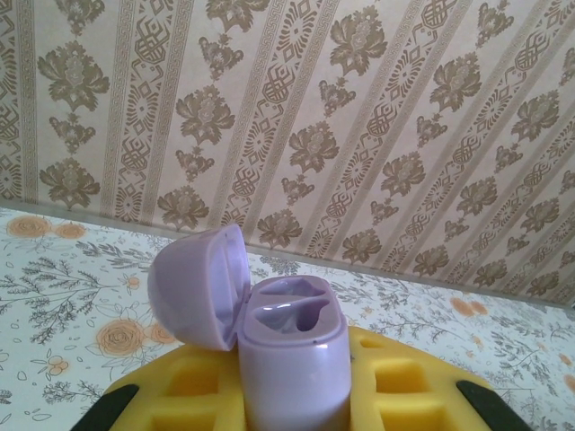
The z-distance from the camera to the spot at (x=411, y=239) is 23 inches.
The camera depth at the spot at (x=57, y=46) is 14 inches.
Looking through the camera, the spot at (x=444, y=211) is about 22 inches away.
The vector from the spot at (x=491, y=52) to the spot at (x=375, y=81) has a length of 6 inches.
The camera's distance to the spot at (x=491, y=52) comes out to 17 inches.
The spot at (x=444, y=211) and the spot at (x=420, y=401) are 21 inches apart.
